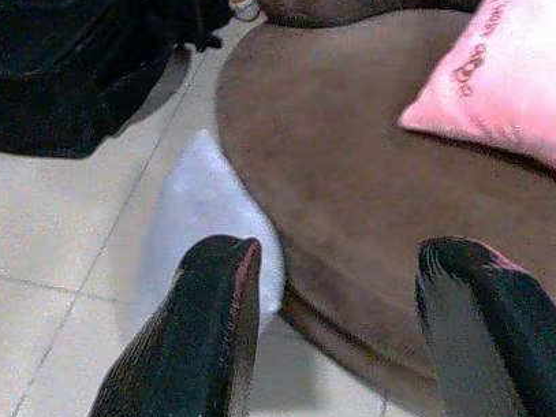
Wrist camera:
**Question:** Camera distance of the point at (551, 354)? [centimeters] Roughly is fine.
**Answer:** Somewhere near 6 cm.

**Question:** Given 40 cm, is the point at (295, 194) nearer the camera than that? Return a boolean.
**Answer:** False

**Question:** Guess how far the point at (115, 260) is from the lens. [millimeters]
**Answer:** The point at (115, 260) sits about 1032 mm away.

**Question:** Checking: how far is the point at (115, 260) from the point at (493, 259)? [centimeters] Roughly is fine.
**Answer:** It comes to 101 cm.

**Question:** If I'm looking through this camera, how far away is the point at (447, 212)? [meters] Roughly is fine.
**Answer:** It's about 0.57 m away.

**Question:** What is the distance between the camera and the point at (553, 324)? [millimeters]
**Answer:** Estimated at 67 mm.

